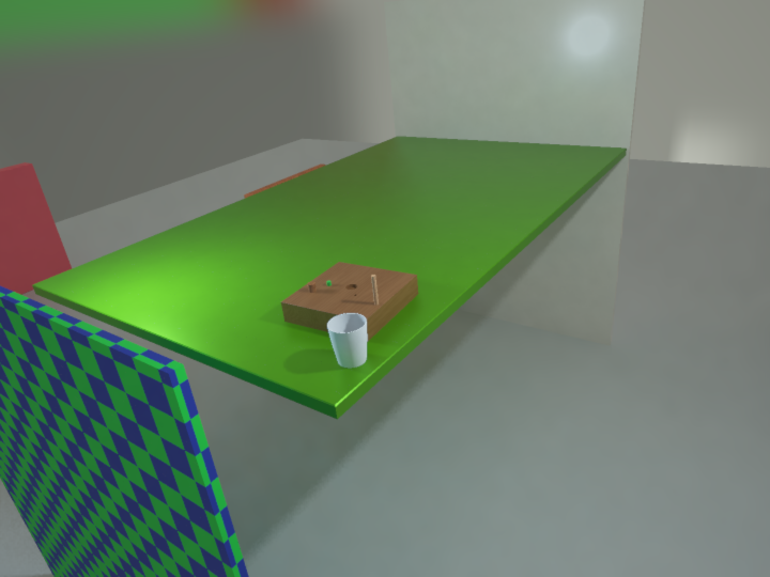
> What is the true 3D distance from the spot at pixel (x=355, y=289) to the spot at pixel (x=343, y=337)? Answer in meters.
0.227
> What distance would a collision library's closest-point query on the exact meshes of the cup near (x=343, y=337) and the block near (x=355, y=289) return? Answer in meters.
0.030
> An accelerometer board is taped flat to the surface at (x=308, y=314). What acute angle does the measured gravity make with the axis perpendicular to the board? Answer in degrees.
89
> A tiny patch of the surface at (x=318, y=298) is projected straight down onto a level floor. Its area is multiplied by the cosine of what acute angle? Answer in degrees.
0
